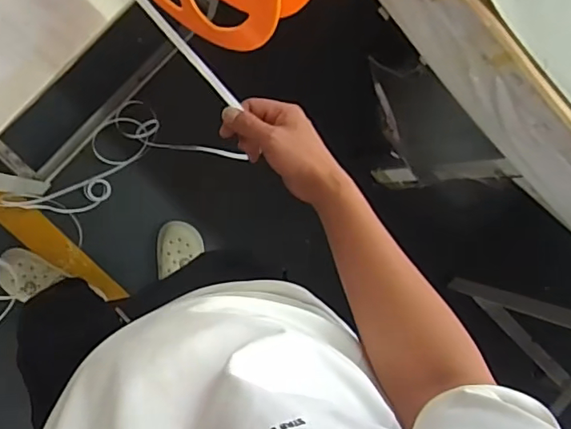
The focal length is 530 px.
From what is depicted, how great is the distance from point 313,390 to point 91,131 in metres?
1.012

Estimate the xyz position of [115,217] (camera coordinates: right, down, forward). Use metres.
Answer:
(-0.471, 0.010, 1.408)

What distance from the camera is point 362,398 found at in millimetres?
399

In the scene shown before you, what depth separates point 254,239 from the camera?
3.468ft

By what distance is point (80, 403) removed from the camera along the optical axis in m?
0.356

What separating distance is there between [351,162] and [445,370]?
1.096m

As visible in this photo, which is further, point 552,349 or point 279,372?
point 552,349

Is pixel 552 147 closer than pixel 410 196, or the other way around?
pixel 552 147

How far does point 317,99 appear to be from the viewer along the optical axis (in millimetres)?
1569

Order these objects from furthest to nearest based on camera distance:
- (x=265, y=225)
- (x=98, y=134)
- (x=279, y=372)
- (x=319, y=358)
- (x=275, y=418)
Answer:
(x=98, y=134), (x=265, y=225), (x=319, y=358), (x=279, y=372), (x=275, y=418)

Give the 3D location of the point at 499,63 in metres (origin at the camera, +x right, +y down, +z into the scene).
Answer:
(0.260, -0.185, 0.704)

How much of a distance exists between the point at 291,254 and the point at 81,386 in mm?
671

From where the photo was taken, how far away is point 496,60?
2.303 feet

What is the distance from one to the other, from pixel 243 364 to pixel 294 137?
9.78 inches

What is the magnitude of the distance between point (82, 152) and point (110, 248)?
1.078 ft

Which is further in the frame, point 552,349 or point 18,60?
point 552,349

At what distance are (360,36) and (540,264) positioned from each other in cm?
68.9

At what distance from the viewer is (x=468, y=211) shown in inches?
54.71

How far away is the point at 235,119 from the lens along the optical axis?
0.527 metres

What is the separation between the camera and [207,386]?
1.078 ft

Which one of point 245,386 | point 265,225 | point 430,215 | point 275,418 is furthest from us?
point 430,215

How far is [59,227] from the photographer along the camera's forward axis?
1.234m

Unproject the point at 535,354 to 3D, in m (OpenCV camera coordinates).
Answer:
(0.615, 0.355, 1.378)
